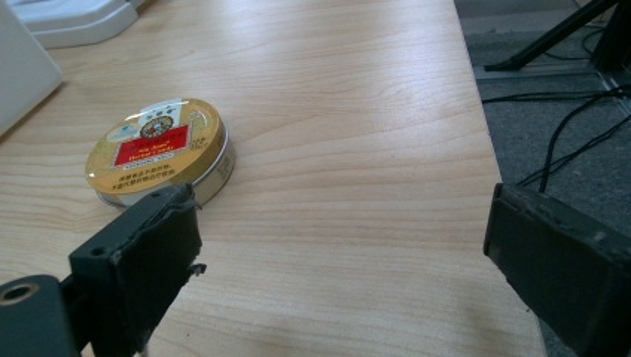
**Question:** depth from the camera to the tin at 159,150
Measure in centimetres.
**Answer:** 15.4 cm

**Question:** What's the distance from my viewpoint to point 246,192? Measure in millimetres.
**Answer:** 158 mm

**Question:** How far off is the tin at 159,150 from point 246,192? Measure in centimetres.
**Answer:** 4.5 cm

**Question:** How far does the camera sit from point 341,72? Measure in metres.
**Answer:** 0.213 m

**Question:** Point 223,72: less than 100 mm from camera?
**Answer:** no

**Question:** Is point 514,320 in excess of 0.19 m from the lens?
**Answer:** no

